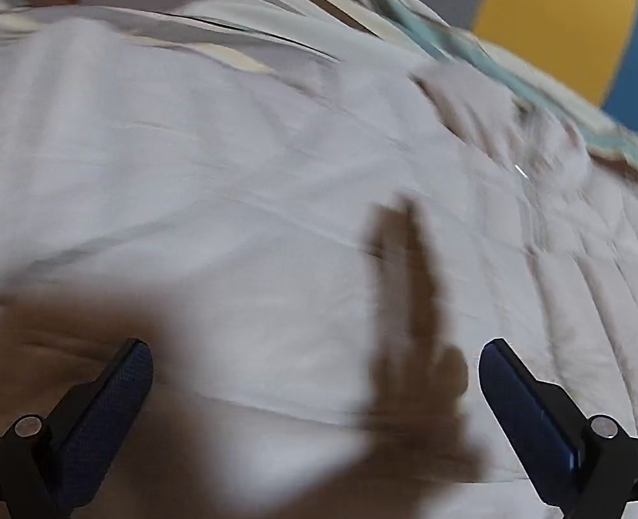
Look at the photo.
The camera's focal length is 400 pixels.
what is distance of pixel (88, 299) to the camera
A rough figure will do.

Looks like 12 cm.

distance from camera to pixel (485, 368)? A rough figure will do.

About 10 cm from the camera.

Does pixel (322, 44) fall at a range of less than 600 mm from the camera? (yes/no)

Yes

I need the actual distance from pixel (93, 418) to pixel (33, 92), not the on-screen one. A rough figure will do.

Just about 16 cm.

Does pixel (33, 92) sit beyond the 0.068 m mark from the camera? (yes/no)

Yes

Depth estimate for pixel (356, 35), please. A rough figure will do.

Roughly 44 cm.

